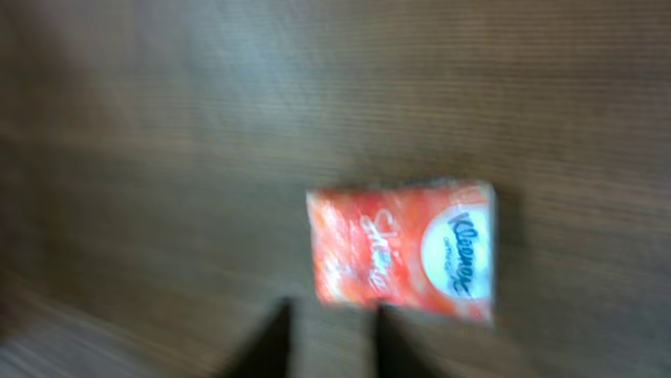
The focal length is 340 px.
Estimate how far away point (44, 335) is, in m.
0.305
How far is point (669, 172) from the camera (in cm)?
12.4
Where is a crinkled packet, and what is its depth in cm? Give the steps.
Location: (404, 237)
Edge pixels: (313, 248), (493, 251)
Size in pixels = sqrt((493 - 313)**2 + (251 - 248)**2) = 180 px
Real size ~ 7.3 cm
Distance from the camera = focal length * real size / size in pixels = 340 * 7.3 / 180 = 13.8 cm
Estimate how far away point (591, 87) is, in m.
0.128
